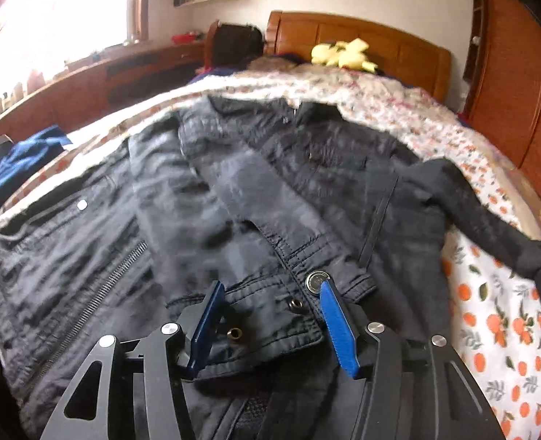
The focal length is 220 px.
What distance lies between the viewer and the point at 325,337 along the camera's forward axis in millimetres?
115

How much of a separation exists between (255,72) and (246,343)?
1.384 metres

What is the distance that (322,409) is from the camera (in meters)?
0.083

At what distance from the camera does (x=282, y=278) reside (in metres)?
0.140

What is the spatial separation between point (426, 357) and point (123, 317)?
0.173 meters

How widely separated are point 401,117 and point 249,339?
0.796m

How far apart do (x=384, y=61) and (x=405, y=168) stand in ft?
5.088

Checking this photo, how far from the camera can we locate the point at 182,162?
0.269m

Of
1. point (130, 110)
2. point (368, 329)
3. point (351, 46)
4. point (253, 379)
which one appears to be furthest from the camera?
point (351, 46)

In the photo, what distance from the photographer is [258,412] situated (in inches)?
3.25

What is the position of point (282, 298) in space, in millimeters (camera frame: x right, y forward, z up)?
(7, 128, -47)

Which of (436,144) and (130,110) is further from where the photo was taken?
(130,110)

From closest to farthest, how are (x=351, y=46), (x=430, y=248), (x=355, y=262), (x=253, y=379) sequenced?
(x=253, y=379) → (x=355, y=262) → (x=430, y=248) → (x=351, y=46)

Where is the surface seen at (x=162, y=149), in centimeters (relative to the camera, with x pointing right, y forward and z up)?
(-16.3, 29.9, 10.8)

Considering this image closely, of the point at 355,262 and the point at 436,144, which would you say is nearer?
the point at 355,262

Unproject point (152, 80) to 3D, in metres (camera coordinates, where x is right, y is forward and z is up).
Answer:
(-0.789, 1.124, 0.939)

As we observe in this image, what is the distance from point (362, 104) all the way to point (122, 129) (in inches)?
29.07

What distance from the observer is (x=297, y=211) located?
188 millimetres

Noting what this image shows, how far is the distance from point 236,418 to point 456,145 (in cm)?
78.8

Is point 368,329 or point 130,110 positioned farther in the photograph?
point 130,110

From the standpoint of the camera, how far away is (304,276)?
0.457ft

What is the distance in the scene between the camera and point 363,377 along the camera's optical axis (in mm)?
58

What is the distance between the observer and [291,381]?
9.7 centimetres
